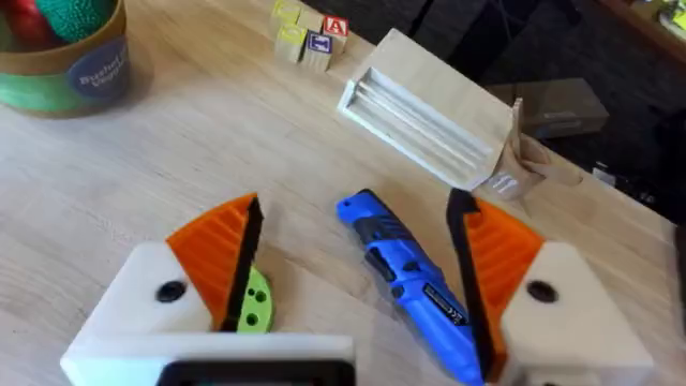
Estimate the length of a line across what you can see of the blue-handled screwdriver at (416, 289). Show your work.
Physical span ~ 5.1 cm
Opposite edges: (396, 303), (442, 272)
Span in the image = sqrt((442 - 396)**2 + (303 - 272)**2) = 55 px
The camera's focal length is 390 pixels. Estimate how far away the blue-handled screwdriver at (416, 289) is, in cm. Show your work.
Distance from the camera = focal length * physical span / span in the image = 390 * 5.1 / 55 = 36.2 cm
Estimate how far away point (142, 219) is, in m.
0.348
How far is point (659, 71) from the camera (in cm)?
252.9
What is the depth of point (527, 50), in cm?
221.1
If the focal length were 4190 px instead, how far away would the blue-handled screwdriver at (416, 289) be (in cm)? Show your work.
Distance from the camera = focal length * physical span / span in the image = 4190 * 5.1 / 55 = 388.5 cm
